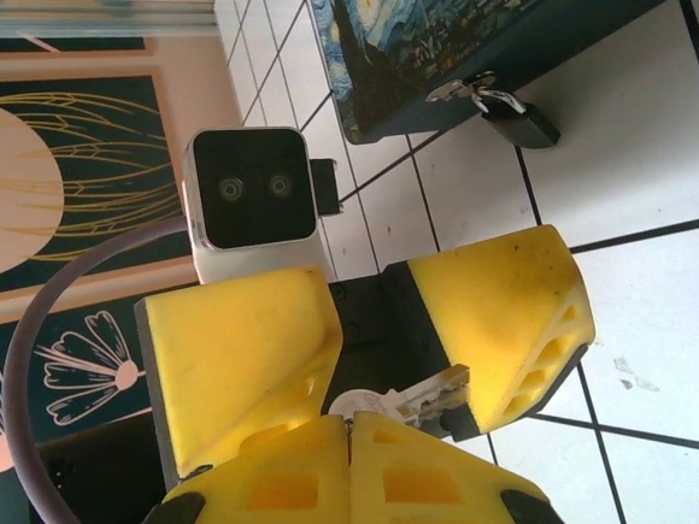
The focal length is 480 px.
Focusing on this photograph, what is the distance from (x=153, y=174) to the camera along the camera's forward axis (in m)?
0.748

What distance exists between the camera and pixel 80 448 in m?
0.180

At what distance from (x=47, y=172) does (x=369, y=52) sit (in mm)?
630

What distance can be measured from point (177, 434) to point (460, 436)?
0.098 m

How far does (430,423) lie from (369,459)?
0.093 m

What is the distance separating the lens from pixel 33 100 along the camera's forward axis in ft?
2.281

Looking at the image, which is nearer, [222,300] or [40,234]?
[222,300]

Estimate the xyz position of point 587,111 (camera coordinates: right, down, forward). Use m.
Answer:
(0.117, -0.074, 0.235)

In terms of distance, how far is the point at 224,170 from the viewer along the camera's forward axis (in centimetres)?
16.1

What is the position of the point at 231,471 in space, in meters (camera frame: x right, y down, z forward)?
(-0.017, 0.031, 0.069)

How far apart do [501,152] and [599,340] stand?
121mm

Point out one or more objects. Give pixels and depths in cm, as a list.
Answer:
- swirl-painted blue box [459, 33]: 19.8 cm
- grey metal key [417, 395]: 14.7 cm

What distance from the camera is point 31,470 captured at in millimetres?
139

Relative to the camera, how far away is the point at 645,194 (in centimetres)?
21.9

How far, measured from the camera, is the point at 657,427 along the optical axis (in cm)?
23.7

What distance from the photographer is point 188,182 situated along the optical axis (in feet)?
0.528

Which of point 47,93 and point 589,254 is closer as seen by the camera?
point 589,254

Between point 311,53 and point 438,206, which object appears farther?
point 311,53
